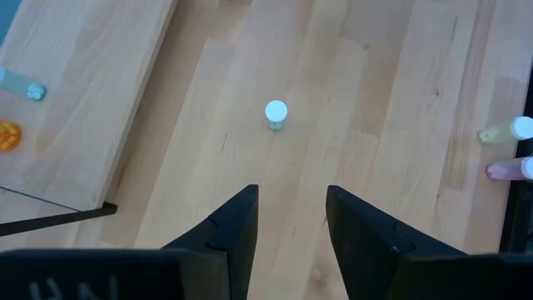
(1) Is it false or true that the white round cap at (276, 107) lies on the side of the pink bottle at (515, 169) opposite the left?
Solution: false
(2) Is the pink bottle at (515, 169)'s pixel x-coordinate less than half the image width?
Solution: no
